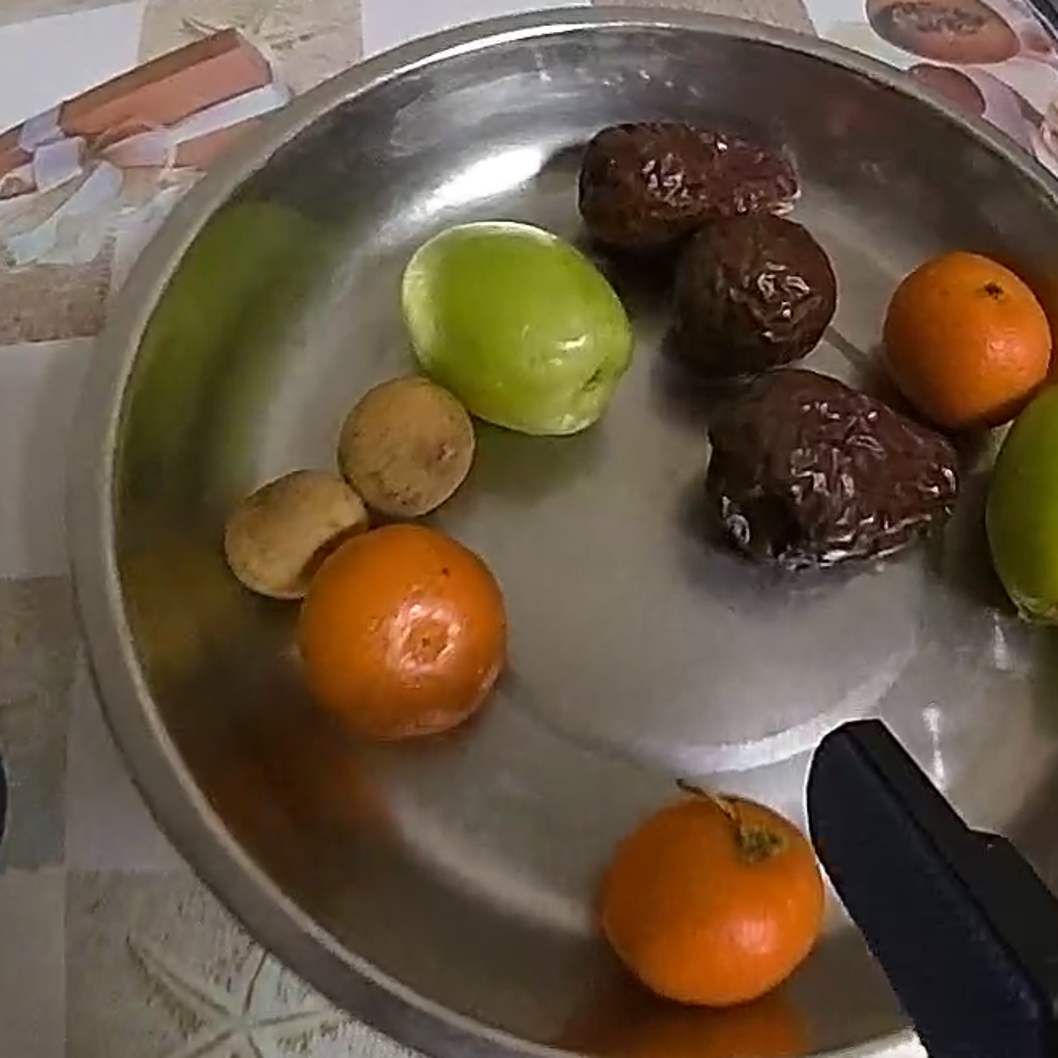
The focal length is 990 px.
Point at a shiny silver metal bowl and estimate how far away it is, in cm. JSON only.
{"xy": [425, 880], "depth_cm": 16.1}
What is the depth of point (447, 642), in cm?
16.1
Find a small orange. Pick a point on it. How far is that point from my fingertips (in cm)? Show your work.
Where the fingertips would meet: pixel (406, 724), depth ≈ 12.9 cm
Small orange: pixel (399, 626), depth ≈ 16.0 cm
Forward = object depth − fingertip depth = 16.0 − 12.9 = 3.1 cm
Right of the fingertips ≈ -0.1 cm
Down from the fingertips ≈ -0.8 cm
Distance = √(forward² + right² + down²) = √(3.1² + (-0.1)² + (-0.8)²) = 3.2 cm
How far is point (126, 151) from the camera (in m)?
0.253
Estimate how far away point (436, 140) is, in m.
0.227
